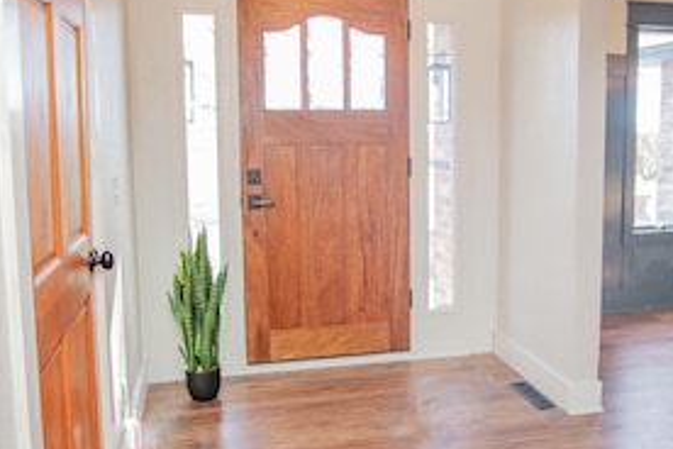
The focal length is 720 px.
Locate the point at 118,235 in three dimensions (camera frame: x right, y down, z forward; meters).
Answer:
(-0.87, 0.04, 3.05)

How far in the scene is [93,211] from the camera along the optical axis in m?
2.31

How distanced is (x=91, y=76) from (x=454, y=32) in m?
2.21

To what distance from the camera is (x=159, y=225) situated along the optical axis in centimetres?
380

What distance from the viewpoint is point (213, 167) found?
12.5 ft

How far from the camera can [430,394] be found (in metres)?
3.57

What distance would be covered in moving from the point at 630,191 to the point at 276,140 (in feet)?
8.75

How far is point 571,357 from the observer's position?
330cm

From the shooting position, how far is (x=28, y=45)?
1.57m

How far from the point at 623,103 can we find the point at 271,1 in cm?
256

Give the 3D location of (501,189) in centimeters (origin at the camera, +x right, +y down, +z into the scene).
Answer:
(94, -20, 402)

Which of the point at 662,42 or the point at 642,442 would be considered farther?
the point at 662,42

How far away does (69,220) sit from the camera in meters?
2.00

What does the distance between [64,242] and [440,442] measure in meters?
1.81

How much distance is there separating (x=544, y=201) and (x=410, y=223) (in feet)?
2.65

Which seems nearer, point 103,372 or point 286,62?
point 103,372

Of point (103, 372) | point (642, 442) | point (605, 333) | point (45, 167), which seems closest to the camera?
point (45, 167)

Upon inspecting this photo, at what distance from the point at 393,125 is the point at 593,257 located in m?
1.29

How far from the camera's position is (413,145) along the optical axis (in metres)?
3.95

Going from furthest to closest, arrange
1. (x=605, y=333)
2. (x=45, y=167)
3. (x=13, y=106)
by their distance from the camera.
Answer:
1. (x=605, y=333)
2. (x=45, y=167)
3. (x=13, y=106)

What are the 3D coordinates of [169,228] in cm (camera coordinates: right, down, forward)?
(-84, 1, 381)

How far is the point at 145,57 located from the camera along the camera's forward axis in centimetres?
370

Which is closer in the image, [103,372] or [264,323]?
[103,372]
